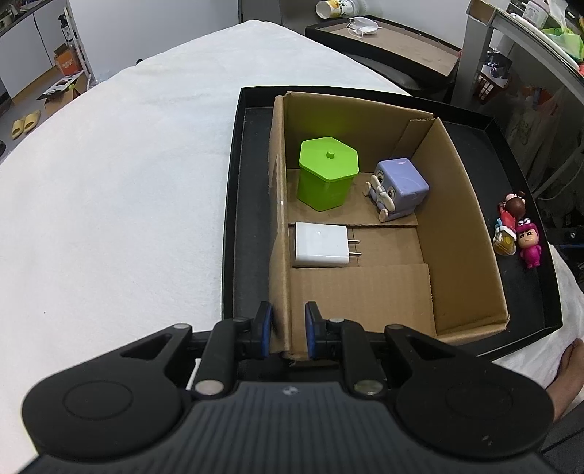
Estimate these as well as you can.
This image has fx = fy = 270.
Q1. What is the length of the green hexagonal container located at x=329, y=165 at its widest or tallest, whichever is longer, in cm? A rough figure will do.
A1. Approx. 7 centimeters

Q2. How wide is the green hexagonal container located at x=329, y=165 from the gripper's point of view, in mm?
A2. Approx. 48 millimeters

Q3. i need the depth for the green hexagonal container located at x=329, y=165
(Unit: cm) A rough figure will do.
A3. Approx. 23 centimeters

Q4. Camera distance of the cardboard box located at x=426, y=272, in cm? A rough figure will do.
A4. Approx. 24 centimeters

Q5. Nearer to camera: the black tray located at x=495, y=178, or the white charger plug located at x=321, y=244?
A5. The white charger plug

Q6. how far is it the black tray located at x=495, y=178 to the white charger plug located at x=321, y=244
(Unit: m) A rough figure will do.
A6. Approx. 0.33 meters

